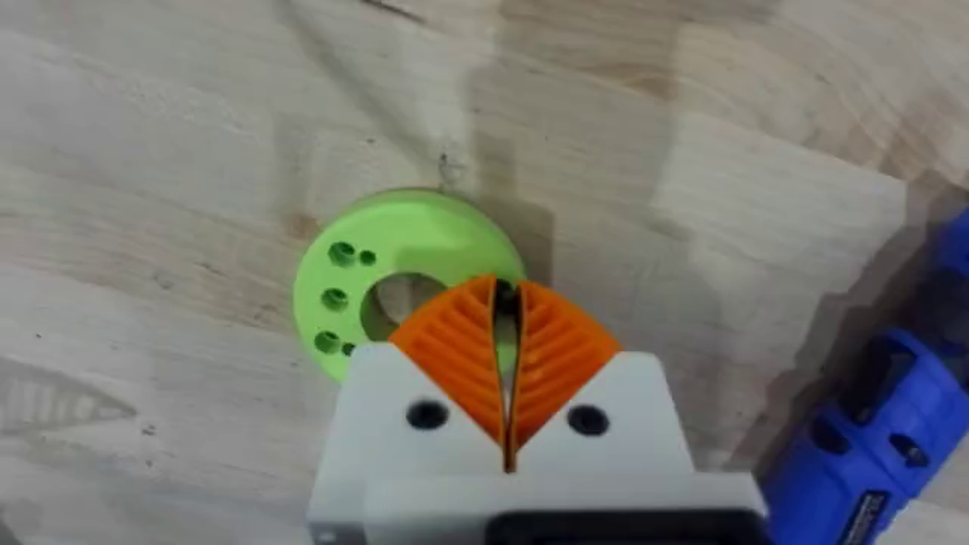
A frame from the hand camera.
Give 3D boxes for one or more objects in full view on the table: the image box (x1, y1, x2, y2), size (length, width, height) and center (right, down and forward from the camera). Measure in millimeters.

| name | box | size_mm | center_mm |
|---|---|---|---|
| green plastic ring | [294, 189, 525, 382] | [89, 54, 20] | [-36, -3, 214] |

